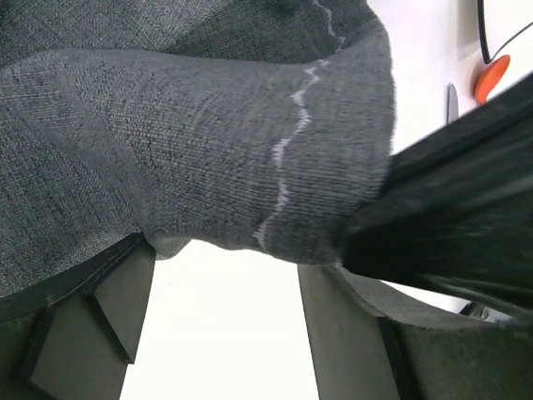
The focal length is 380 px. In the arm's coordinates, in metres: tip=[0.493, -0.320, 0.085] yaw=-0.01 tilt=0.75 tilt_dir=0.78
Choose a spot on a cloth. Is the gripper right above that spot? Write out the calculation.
Cloth: at (178, 106)
Where the gripper would land: (157, 183)
Error right in the picture: about -0.023 m (measured in the arm's xy plane; from this camera angle, the point appears right of the landing spot)
Error up in the picture: about 0.054 m
Picture right, in the arm's axes = (cos(yaw), sin(yaw)) = (cos(-0.01), sin(-0.01)) = (1.000, -0.010)
Picture up, in the arm's axes = (-sin(yaw), cos(yaw)) = (0.010, 1.000)
Move = error right * picture right + error up * picture up = -0.023 * (1.000, -0.010) + 0.054 * (0.010, 1.000) = (-0.022, 0.054) m
Target = tip + move = (0.493, -0.320) + (-0.022, 0.054) = (0.471, -0.266) m
Length of the move = sqrt((-0.022)^2 + 0.054^2) = 0.058 m
Lined up (within 0.02 m)? 0.058 >= 0.02, so no
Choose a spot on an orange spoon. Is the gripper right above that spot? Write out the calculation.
Orange spoon: at (493, 72)
Where the gripper would land: (157, 183)
Error right in the picture: about 0.344 m
Error up in the picture: about 0.044 m
Picture right, in the arm's axes = (cos(yaw), sin(yaw)) = (cos(-0.01), sin(-0.01)) = (1.000, -0.010)
Picture up, in the arm's axes = (-sin(yaw), cos(yaw)) = (0.010, 1.000)
Move = error right * picture right + error up * picture up = 0.344 * (1.000, -0.010) + 0.044 * (0.010, 1.000) = (0.344, 0.041) m
Target = tip + move = (0.493, -0.320) + (0.344, 0.041) = (0.837, -0.279) m
Length of the move = sqrt(0.344^2 + 0.041^2) = 0.346 m
Lined up (within 0.02 m)? 0.346 >= 0.02, so no
